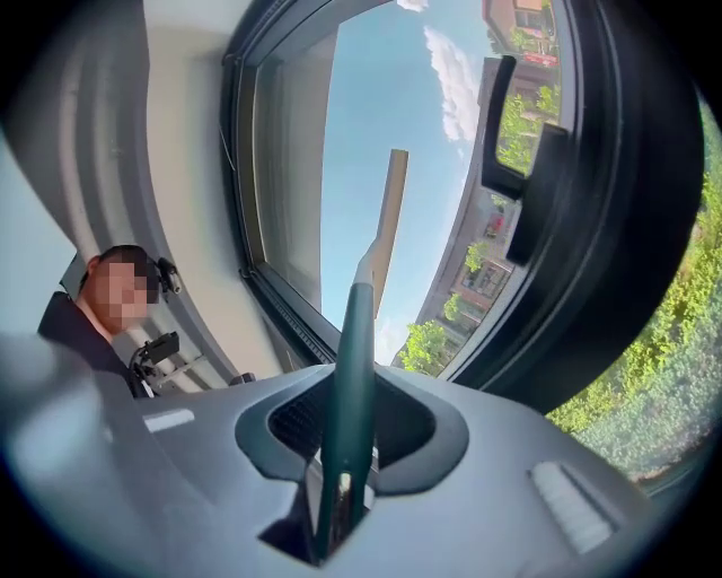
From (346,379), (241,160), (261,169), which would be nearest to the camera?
(346,379)

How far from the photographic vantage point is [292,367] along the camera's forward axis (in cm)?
122.9

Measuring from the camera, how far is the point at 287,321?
488 millimetres

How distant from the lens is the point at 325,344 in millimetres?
420

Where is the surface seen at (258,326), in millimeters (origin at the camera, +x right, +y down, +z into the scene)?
(-620, 252, 942)

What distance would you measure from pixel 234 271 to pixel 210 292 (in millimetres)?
151

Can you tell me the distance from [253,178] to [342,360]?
2.229ft

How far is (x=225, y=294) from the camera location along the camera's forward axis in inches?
27.52

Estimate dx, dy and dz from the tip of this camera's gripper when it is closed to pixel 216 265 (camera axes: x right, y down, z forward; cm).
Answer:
(-62.5, -13.9, 50.9)

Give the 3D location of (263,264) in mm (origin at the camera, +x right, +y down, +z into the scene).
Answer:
(-422, -90, 685)

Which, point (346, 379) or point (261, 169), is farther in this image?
point (261, 169)

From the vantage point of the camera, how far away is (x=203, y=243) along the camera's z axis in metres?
0.54

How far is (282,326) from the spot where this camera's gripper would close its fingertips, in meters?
0.46

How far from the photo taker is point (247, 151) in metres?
0.41

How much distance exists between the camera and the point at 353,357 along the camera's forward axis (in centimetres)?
10.2

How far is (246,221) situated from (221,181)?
0.21 m

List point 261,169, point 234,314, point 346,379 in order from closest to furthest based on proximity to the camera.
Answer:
point 346,379
point 261,169
point 234,314

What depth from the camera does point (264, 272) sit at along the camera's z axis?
644mm

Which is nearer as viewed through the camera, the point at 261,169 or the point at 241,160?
the point at 241,160

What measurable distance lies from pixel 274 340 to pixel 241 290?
0.46 meters

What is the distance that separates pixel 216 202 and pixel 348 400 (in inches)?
31.18

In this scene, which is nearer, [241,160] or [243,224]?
[241,160]

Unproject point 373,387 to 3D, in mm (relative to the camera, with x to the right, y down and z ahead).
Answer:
(8, 59, 91)

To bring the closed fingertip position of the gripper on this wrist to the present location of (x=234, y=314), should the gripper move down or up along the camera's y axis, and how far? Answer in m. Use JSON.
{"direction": "down", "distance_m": 0.100}

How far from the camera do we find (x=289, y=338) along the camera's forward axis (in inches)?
18.51

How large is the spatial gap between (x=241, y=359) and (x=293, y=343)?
81.4cm
